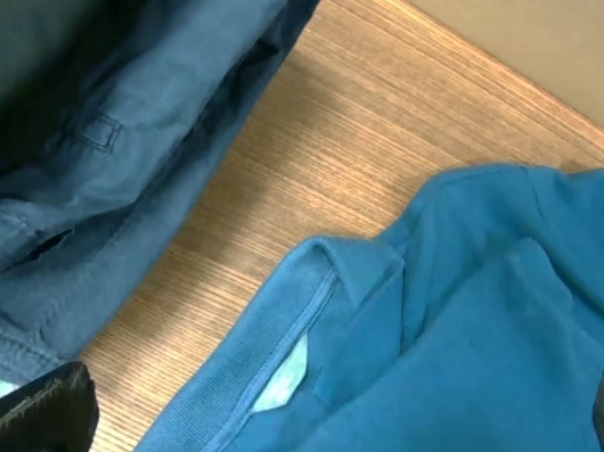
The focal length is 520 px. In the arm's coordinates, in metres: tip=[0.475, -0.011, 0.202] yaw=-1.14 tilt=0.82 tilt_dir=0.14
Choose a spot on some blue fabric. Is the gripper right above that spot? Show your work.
Blue fabric: at (0, 295)
Going straight down, the gripper lands at: (235, 380)
Gap right in the image ≈ -0.100 m
Gap up in the image ≈ 0.031 m
Image right, in the arm's axes = (cos(yaw), sin(yaw)) = (cos(-1.14), sin(-1.14)) = (0.418, -0.909)
Image up, in the arm's axes = (-sin(yaw), cos(yaw)) = (0.909, 0.418)
Move = gap right × image right + gap up × image up = -0.100 × (0.418, -0.909) + 0.031 × (0.909, 0.418) = (-0.014, 0.104) m
Goal = tip + move = (0.475, -0.011) + (-0.014, 0.104) = (0.461, 0.093) m
Distance to move = √((-0.014)² + 0.104²) = 0.105 m
Lined up (within 0.02 m)? 0.105 ≥ 0.02, so no
